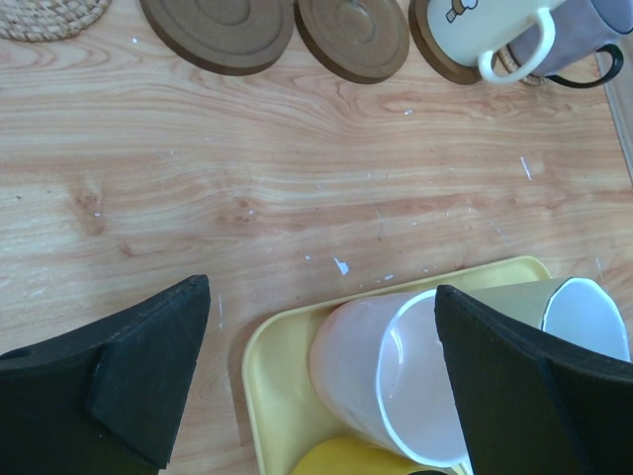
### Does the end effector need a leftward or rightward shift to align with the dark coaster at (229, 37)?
Left

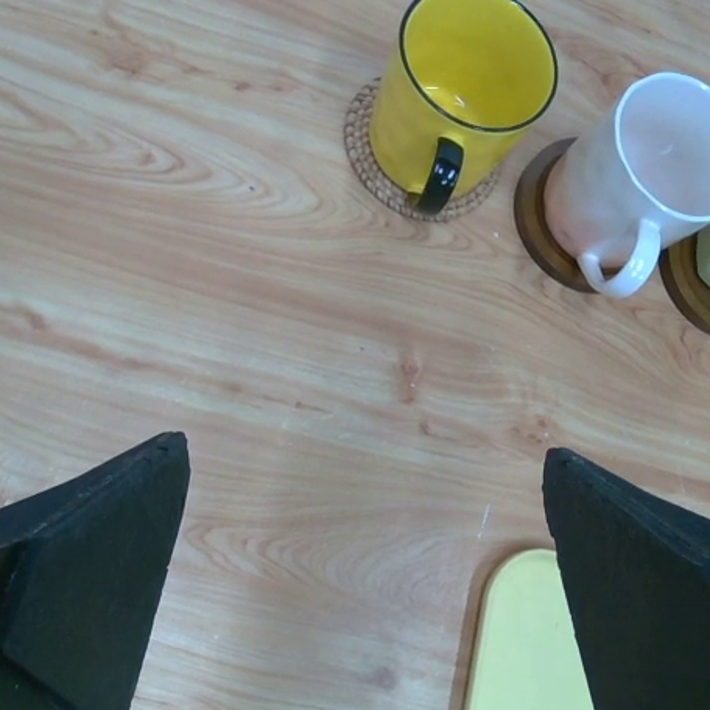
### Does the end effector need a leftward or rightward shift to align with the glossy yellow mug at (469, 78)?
Right

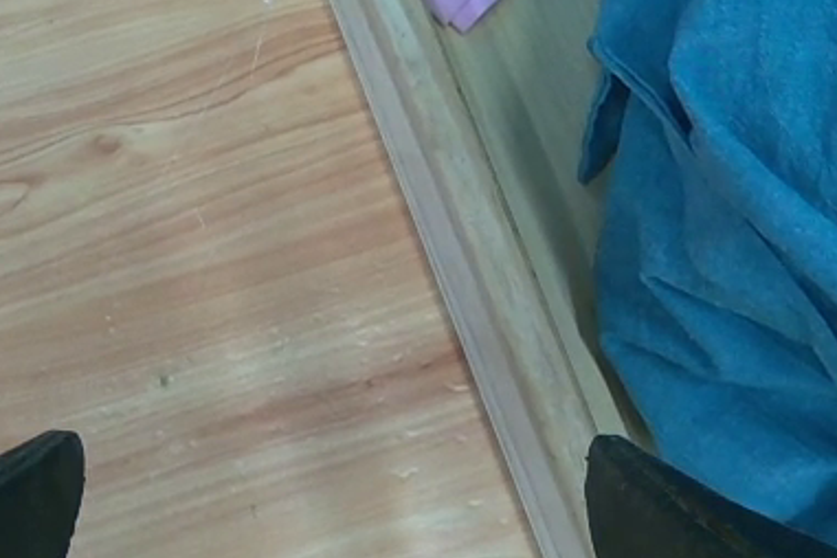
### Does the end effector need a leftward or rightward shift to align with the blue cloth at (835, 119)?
Right

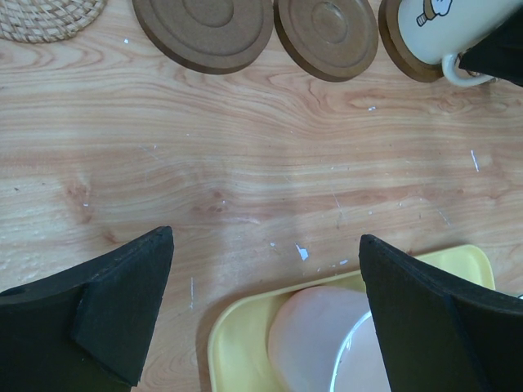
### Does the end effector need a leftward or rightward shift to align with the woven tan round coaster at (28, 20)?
Left

